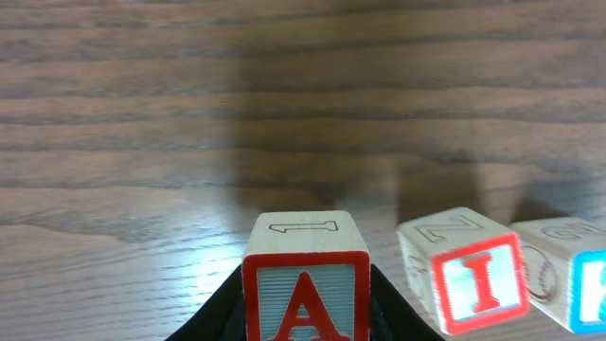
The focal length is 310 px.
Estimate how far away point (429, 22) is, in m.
0.113
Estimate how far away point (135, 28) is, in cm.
10.9
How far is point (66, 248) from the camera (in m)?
0.120
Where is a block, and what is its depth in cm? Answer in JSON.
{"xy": [306, 261], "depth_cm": 6.9}
